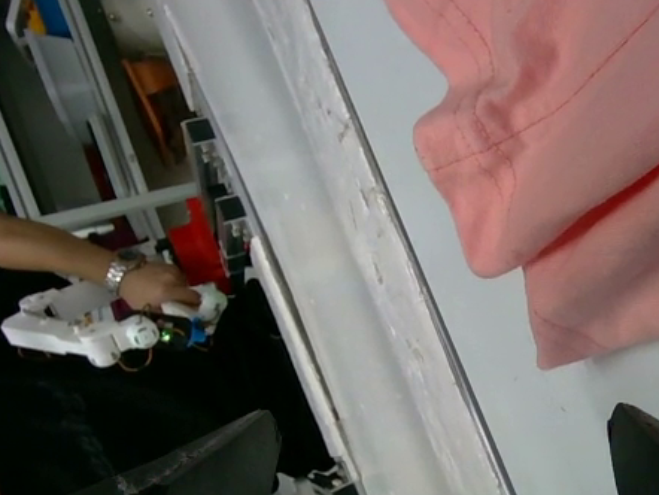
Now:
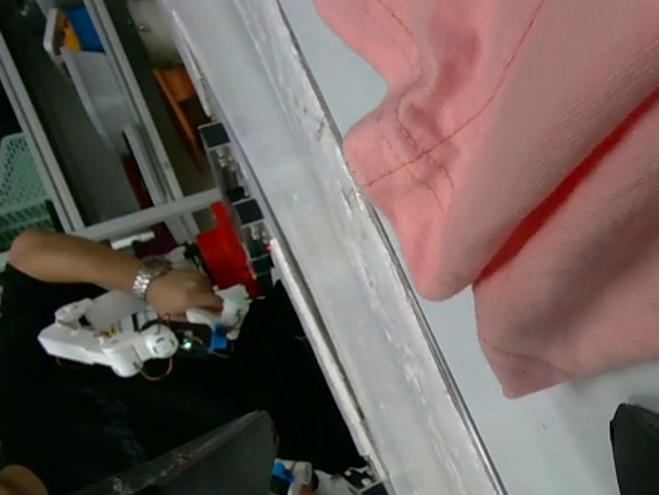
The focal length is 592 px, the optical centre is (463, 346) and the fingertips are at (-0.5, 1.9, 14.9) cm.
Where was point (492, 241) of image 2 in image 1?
[559, 223]
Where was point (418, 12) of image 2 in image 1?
[501, 22]
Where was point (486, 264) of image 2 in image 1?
[547, 245]
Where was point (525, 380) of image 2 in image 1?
[562, 352]
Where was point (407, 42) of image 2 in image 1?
[480, 47]
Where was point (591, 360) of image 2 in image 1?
[629, 333]
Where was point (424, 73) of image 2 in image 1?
[498, 75]
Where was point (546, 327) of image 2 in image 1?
[596, 302]
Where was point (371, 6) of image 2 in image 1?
[449, 13]
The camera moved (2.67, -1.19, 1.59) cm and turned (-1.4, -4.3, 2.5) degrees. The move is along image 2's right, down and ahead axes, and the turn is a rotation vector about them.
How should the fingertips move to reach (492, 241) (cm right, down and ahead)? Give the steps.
In image 1: (559, 223)
Lens distortion: small
With the camera's turn undone = (559, 223) rotated by (1.4, 4.3, -2.5) degrees = (600, 201)
Disparity in x = 600 - 492 = 108 px
Pixels from centre = 600 - 463 = 137 px
Depth = (focal length · move right - pixels from centre · move ahead) / disparity = (592 · 2.67 - 137 · 1.59) / 108 = (1580.64 - 217.83) / 108 = 1362.81 / 108 = 12.6 cm
Right of the camera = (x - centre x) · depth / focal length = (492 - 463) · 12.6 / 592 = 0.6 cm
Down from the camera = (y - centre y) · depth / focal length = (241 - 346) · 12.6 / 592 = -2.2 cm
Offset = (right, down, depth) - fingertips = (0.6, -2.2, 12.6) - (-0.5, 1.9, 14.9) = (1.1, -4.1, -2.3) cm
Would closing now pinch that exact spot? no
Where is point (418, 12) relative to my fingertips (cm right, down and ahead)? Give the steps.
In image 1: (501, 22)
Lens distortion: small
With the camera's turn undone = (501, 22) rotated by (1.4, 4.3, -2.5) degrees = (532, -2)
Disparity in x = 532 - 418 = 114 px
Pixels from centre = 532 - 463 = 69 px
Depth = (focal length · move right - pixels from centre · move ahead) / disparity = (592 · 2.67 - 69 · 1.59) / 114 = (1580.64 - 109.71) / 114 = 1470.93 / 114 = 12.9 cm
Right of the camera = (x - centre x) · depth / focal length = (418 - 463) · 12.9 / 592 = -1.0 cm
Down from the camera = (y - centre y) · depth / focal length = (12 - 346) · 12.9 / 592 = -7.3 cm
Offset = (right, down, depth) - fingertips = (-1.0, -7.3, 12.9) - (-0.5, 1.9, 14.9) = (-0.5, -9.2, -2.0) cm
Would closing now pinch that exact spot? no
